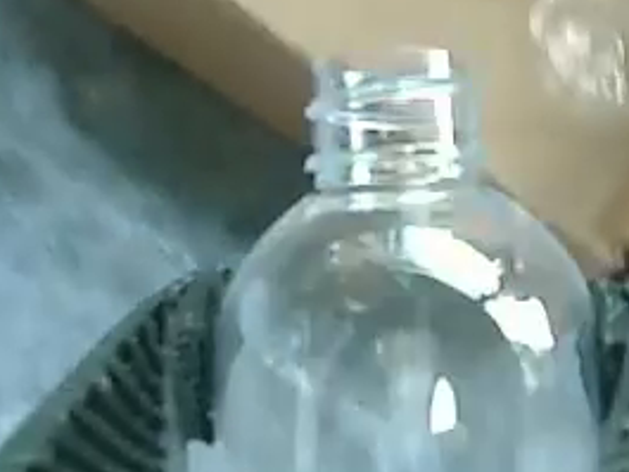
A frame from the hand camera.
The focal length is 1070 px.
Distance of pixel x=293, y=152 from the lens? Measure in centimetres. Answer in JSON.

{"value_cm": 23.3}

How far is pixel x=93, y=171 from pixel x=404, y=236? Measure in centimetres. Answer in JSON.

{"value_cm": 12.3}

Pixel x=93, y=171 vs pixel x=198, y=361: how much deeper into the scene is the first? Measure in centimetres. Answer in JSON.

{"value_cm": 10.8}

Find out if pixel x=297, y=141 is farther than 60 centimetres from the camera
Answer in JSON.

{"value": false}

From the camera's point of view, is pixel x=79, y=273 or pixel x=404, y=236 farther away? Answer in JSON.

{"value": "pixel x=79, y=273"}

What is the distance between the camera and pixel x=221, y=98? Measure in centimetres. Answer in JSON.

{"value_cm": 23.6}

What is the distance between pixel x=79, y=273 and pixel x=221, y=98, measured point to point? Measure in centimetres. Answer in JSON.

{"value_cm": 4.8}

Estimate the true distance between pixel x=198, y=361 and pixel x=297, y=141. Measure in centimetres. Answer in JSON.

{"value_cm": 11.9}

